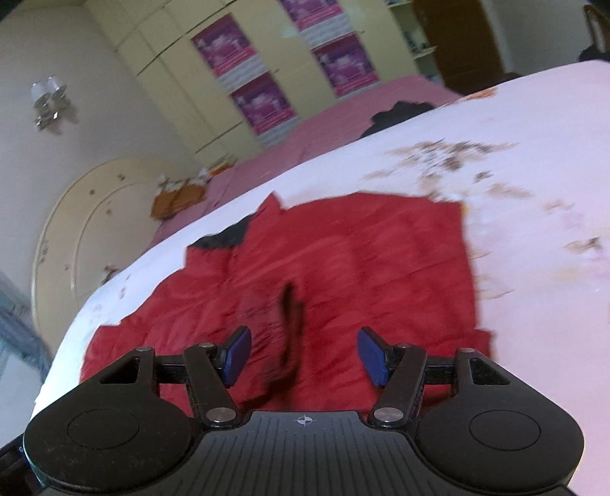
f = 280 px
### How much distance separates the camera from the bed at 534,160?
Maybe 0.24 meters.

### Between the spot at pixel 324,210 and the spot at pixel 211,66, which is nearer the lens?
The spot at pixel 324,210.

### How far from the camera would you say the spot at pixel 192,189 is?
About 1.73 meters from the camera.

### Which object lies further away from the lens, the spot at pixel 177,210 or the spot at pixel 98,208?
The spot at pixel 177,210 is the farther one.

